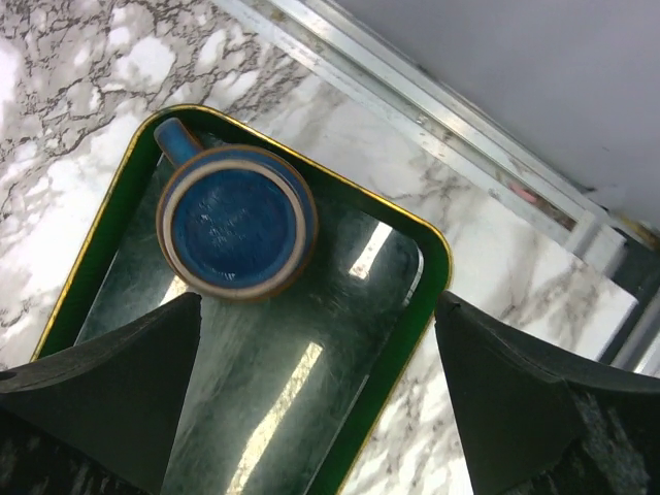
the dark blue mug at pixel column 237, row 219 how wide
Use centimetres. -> Around 5.8 cm, I'd say.
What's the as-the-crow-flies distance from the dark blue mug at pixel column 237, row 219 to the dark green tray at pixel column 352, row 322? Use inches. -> Just about 4.8 in.
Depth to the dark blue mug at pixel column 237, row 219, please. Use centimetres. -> The depth is 14.9 cm.
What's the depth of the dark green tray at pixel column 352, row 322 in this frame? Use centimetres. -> That's 24.6 cm.
